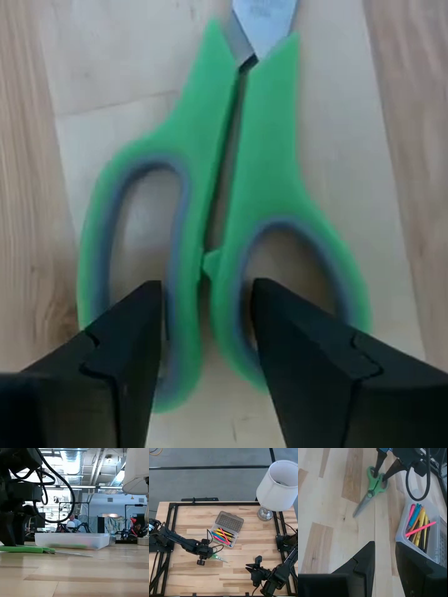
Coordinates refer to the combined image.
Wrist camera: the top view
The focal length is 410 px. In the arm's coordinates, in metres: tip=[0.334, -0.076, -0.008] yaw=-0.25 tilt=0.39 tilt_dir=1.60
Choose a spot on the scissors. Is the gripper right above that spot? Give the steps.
Scissors: pixel (259, 175)
Where the gripper would land: (210, 299)
Error right in the image ≈ 0.013 m
Error up in the image ≈ 0.032 m
Image right, in the arm's axes = (cos(yaw), sin(yaw)) = (cos(-0.25), sin(-0.25)) = (0.969, -0.247)
Image up, in the arm's axes = (-sin(yaw), cos(yaw)) = (0.247, 0.969)
Move = error right * image right + error up * image up = 0.013 * (0.969, -0.247) + 0.032 * (0.247, 0.969) = (0.021, 0.028) m
Goal = tip + move = (0.334, -0.076) + (0.021, 0.028) = (0.355, -0.048) m
Length of the move = sqrt(0.021^2 + 0.028^2) = 0.035 m
Lined up (within 0.02 m)? 0.035 >= 0.02, so no
